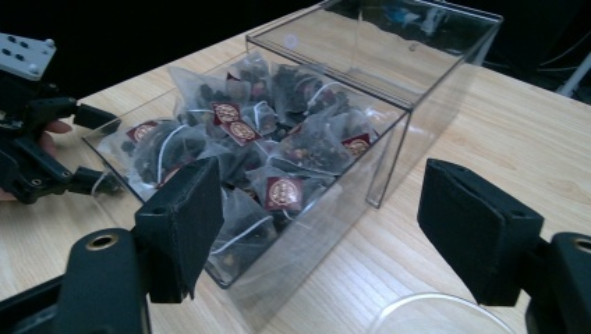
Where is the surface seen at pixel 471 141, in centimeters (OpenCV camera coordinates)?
(19.4, -2.8, 33.0)

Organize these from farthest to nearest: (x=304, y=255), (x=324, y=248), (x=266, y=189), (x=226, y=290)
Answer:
(x=324, y=248)
(x=304, y=255)
(x=266, y=189)
(x=226, y=290)

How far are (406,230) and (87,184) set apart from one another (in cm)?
26.9

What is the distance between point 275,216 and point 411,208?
15.8 cm

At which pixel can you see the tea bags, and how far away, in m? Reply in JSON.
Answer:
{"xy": [279, 149], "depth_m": 0.189}

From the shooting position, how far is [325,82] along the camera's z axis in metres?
0.220

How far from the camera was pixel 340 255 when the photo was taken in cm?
24.0

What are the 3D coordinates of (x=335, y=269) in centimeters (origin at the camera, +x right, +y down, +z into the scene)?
(3.1, 7.9, 23.2)

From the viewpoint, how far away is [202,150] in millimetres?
186

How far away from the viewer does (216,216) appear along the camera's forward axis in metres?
0.095

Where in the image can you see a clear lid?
[377, 42]

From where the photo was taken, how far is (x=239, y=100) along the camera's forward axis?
21.7 cm

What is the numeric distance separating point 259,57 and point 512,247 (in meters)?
0.218

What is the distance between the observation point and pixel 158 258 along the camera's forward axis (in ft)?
0.221

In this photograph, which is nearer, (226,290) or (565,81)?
(226,290)

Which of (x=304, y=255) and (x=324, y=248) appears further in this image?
(x=324, y=248)

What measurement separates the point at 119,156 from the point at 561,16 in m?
1.637

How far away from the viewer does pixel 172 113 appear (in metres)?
0.223

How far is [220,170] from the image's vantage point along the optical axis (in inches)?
7.21
